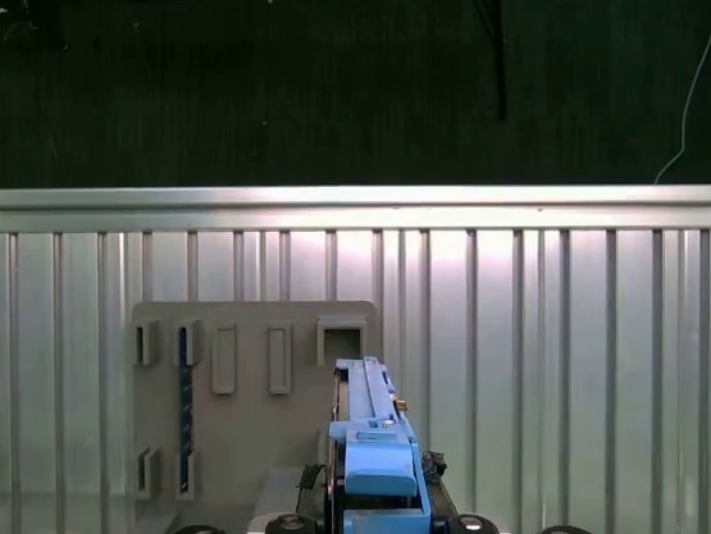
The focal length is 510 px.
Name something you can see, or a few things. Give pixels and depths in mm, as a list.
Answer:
- holder plate (250, 421): 420 mm
- disk (370, 436): 142 mm

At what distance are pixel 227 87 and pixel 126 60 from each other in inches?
10.46

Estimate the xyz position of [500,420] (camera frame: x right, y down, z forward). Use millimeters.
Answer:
(124, 132, 435)

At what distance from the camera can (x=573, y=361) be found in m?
0.436

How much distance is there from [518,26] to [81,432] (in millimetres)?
1277

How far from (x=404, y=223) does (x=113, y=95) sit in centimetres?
111.0

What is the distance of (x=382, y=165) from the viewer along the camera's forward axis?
124.6cm

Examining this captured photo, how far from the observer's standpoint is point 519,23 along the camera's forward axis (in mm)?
1255

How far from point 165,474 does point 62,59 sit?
48.26 inches

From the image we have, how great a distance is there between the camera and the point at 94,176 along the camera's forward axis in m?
1.243

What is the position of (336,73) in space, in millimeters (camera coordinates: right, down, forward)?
(-48, -475, 1249)

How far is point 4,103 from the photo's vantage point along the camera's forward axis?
1243 mm

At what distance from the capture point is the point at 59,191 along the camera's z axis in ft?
1.401

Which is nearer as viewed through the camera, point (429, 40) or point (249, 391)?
point (249, 391)

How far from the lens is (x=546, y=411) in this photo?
435mm

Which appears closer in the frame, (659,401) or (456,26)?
(659,401)

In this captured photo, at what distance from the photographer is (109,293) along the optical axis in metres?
0.429

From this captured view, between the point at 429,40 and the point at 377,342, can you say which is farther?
the point at 429,40
